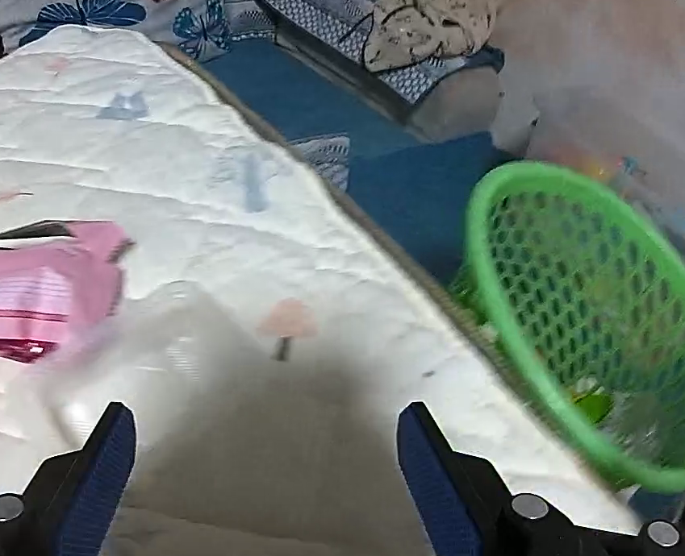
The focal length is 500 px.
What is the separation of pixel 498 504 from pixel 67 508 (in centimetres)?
7.6

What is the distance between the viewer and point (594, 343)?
452mm

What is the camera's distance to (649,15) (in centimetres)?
69.7

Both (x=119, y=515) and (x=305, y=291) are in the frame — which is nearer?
(x=119, y=515)

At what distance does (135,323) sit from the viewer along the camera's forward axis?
0.21m

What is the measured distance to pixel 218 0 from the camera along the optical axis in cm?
102.1

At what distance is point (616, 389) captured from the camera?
42.4 centimetres

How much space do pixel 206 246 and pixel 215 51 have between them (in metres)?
0.99

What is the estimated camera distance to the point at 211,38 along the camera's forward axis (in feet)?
3.40

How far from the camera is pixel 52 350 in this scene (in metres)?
0.18

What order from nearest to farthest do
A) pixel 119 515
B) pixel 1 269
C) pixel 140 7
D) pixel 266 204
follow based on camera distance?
pixel 119 515 < pixel 1 269 < pixel 266 204 < pixel 140 7

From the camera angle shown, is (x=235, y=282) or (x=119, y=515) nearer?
(x=119, y=515)

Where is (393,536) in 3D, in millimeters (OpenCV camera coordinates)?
(23, 100, 175)

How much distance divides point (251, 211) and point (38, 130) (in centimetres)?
17.1

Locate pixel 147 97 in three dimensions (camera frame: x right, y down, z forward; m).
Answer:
(-0.143, -0.137, 0.336)

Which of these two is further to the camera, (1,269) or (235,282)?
(235,282)

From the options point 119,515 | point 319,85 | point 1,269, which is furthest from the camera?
point 319,85

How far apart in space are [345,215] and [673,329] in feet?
1.05

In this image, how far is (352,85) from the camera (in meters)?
1.05

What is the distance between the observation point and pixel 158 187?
273mm

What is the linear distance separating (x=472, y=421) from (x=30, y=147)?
0.31 meters

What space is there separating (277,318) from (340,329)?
0.03 meters

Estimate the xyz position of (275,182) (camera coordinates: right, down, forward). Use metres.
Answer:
(-0.040, -0.058, 0.295)
